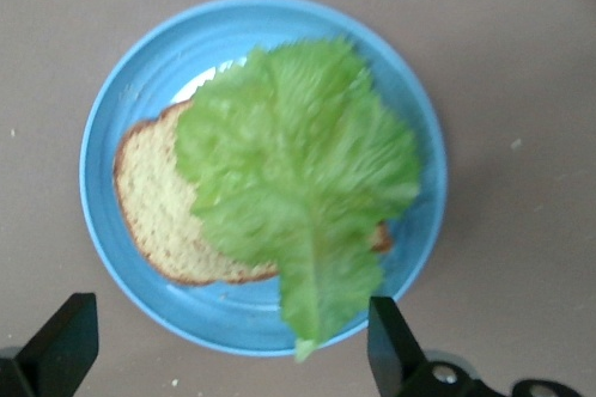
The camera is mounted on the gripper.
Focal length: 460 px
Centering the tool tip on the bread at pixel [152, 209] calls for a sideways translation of 2.1 inches left.
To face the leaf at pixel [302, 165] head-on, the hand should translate 1.1 inches right and 1.5 inches up.
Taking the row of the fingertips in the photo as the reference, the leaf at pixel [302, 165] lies above it.
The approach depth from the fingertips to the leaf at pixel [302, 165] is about 3.0 inches.
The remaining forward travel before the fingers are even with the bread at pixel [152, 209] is 3.9 inches.
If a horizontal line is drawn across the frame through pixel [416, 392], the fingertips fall above it.
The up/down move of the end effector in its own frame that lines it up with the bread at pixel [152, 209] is 0.3 inches up.
